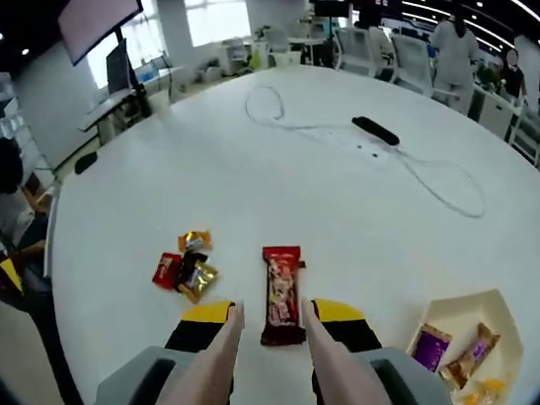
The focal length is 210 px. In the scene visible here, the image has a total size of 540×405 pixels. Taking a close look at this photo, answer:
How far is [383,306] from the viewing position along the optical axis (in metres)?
0.165

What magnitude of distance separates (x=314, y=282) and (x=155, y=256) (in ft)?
0.643

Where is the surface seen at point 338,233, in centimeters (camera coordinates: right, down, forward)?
(7.8, 3.6, 23.0)

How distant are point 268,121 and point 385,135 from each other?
249 millimetres

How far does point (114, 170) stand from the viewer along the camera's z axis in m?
0.410

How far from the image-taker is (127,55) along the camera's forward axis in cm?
52.3

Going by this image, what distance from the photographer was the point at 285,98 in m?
0.543

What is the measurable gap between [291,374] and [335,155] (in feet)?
1.028

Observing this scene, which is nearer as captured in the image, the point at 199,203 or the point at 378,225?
the point at 378,225

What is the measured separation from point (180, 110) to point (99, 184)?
0.366m

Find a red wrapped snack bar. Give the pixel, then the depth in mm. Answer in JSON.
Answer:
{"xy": [280, 282], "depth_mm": 172}

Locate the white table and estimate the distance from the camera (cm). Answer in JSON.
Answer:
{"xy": [348, 206], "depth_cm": 25.6}

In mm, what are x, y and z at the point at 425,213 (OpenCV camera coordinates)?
(214, 15, 229)

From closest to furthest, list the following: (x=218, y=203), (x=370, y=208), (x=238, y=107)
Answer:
1. (x=370, y=208)
2. (x=218, y=203)
3. (x=238, y=107)

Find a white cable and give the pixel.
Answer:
[427,182]

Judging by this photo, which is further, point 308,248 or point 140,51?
point 140,51

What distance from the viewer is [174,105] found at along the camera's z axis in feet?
2.194

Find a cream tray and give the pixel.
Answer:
(462, 307)

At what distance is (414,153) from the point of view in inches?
12.63

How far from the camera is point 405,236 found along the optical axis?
0.213 meters

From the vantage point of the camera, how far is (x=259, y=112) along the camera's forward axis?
487mm
